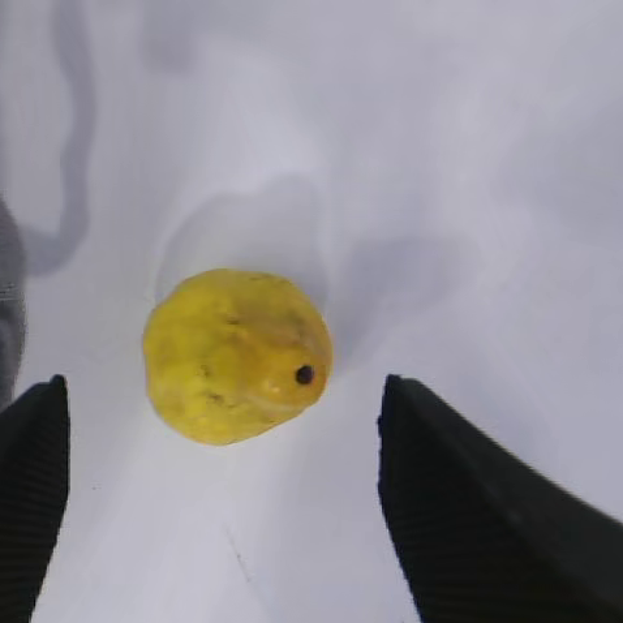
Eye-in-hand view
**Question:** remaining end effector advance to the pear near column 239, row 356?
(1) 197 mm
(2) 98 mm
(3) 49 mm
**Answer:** 2

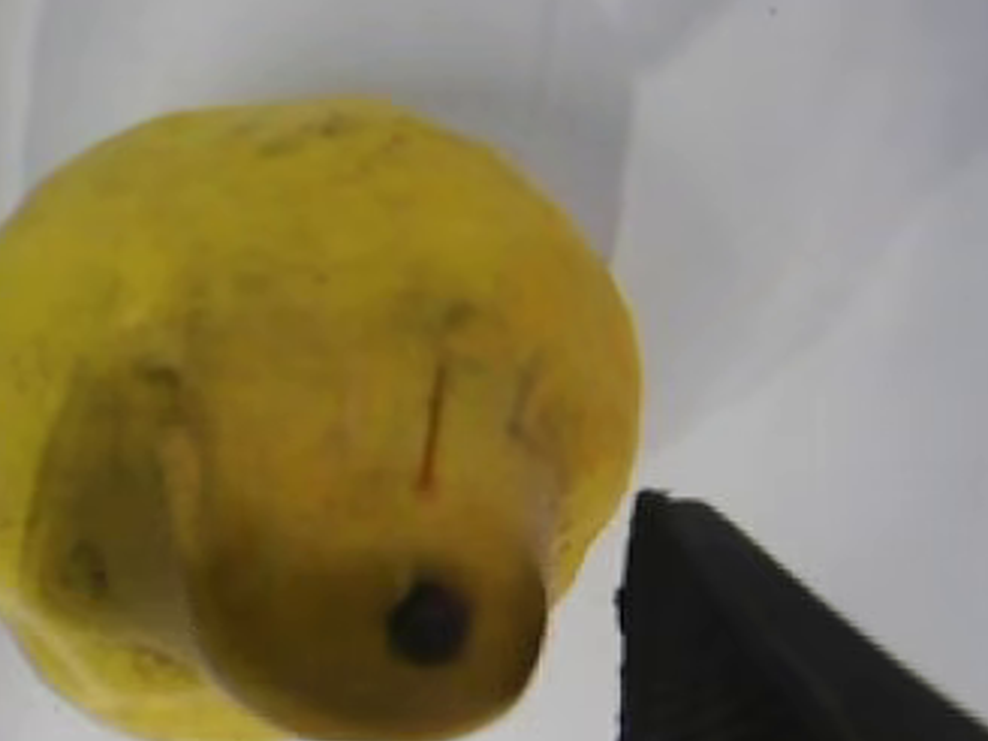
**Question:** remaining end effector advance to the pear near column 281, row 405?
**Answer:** 8 mm.

